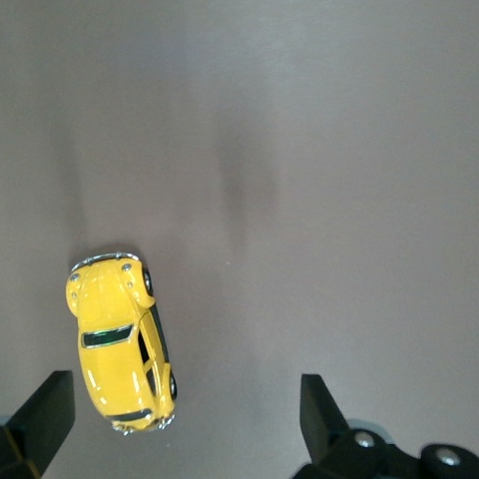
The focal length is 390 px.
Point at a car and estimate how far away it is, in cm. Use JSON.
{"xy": [119, 344], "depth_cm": 20.6}
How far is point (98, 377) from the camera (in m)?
0.21
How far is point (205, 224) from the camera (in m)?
0.23
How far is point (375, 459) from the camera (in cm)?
9.7
